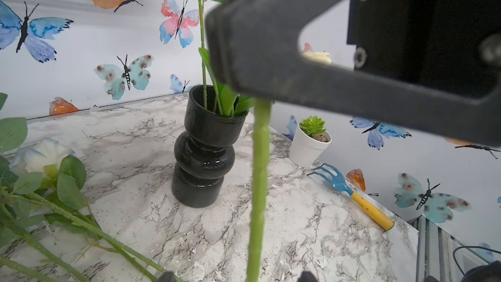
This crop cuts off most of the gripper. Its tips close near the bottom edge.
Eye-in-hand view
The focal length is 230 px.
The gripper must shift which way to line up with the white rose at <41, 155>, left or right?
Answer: Left.
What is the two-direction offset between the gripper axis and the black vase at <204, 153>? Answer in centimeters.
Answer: Left by 4.3 cm, then down by 8.0 cm.
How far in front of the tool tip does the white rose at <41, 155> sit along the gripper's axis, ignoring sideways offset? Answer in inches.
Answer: 9.1 in.
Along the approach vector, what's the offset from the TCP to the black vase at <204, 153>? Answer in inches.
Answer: 10.1 in.
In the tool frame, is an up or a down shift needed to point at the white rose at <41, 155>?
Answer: Down.
